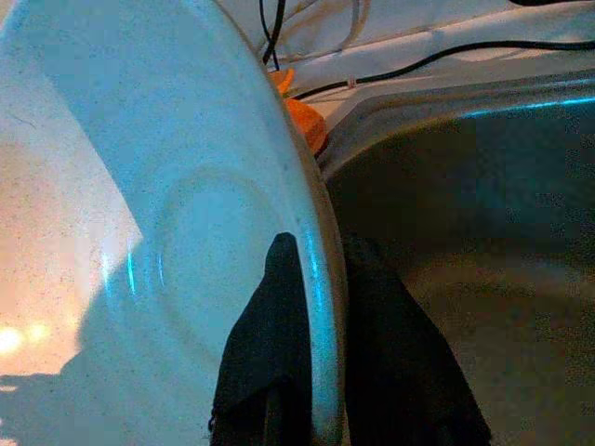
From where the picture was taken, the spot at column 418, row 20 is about 14 in away.
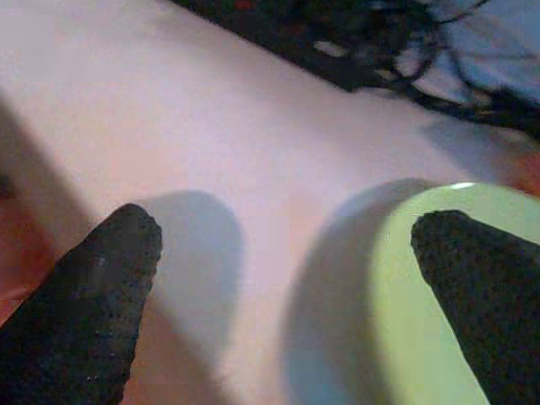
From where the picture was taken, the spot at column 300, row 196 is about 8 in away.
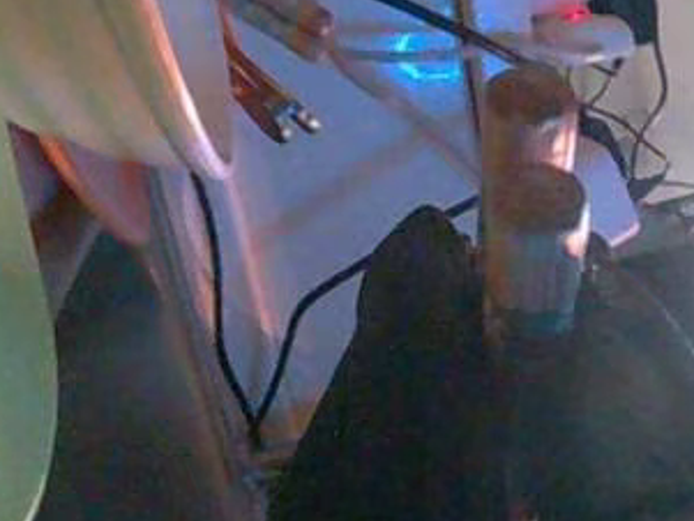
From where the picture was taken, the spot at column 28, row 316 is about 8 in away.
